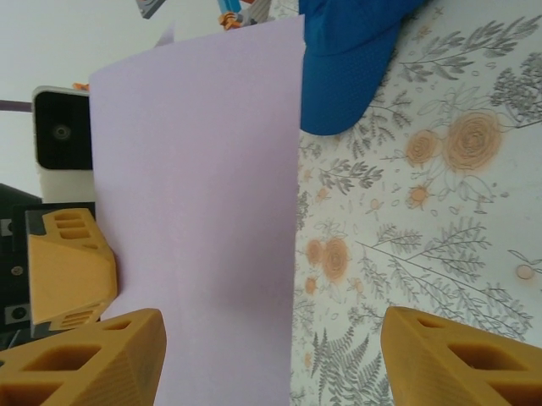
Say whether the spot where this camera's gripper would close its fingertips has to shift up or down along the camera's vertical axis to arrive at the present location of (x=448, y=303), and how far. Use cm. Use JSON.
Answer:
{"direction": "down", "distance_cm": 3.4}

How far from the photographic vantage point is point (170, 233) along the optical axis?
0.384 ft

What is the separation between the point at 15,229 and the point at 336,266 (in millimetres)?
268

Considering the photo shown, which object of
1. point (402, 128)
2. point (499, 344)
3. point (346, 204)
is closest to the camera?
point (499, 344)

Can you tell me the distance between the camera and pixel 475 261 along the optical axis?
0.209 meters

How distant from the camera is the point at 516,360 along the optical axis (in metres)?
0.064

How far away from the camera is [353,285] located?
0.315 metres

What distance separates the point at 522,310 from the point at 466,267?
0.039 meters

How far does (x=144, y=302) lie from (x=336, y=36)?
0.288 meters

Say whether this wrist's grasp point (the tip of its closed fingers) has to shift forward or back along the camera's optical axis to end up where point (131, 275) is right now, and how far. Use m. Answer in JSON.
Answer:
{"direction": "forward", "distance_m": 0.031}

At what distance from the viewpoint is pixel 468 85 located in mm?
228

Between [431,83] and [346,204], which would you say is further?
[346,204]

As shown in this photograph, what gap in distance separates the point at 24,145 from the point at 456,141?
0.653 metres

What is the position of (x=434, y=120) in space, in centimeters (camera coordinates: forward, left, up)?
(25.2, -12.3, 6.2)

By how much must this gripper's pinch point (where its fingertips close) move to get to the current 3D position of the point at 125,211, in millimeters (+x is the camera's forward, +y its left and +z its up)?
(31, 55, 31)

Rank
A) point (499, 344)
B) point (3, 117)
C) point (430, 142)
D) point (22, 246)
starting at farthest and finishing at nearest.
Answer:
1. point (3, 117)
2. point (430, 142)
3. point (22, 246)
4. point (499, 344)

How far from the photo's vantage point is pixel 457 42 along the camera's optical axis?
240 mm

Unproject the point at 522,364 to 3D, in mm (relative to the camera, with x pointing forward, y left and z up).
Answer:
(63, -47, -31)

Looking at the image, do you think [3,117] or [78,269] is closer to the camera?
[78,269]

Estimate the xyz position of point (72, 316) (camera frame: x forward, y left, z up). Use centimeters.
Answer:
(12.5, 7.5, -4.3)

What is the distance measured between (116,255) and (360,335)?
241mm

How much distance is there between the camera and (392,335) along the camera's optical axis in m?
0.088

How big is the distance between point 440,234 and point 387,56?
166 mm

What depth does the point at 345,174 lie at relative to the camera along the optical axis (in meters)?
0.349

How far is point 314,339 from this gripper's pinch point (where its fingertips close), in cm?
29.7

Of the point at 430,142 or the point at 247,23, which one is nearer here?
the point at 430,142

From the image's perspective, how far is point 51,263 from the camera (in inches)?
4.77
